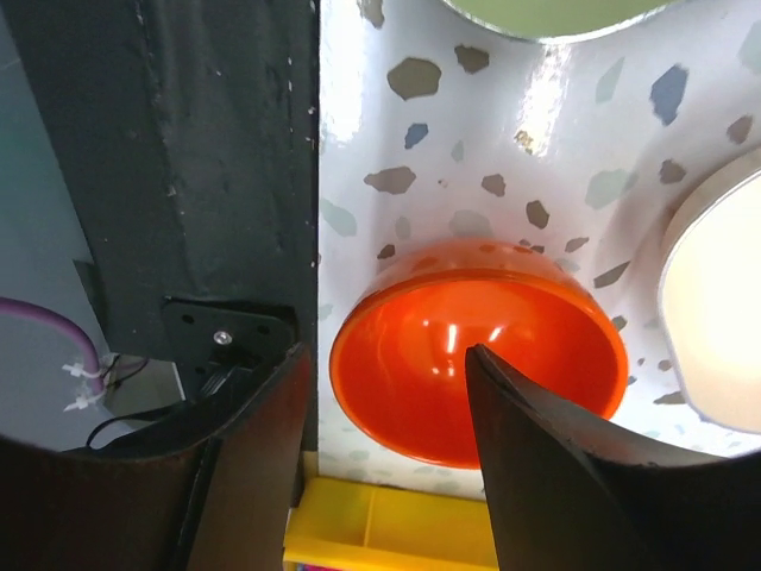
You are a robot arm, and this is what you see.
If we only count the gripper's forward direction, how far is the orange-red bowl at 416,369 from the fingertips, in mm? No need to be exact. Return JSON.
Answer: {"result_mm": 35}
How far should the hand move laterally to line up with the orange-red bowl at 416,369, in mm? No need to be exact. Return JSON. Count right as positive.
Answer: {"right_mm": 14}
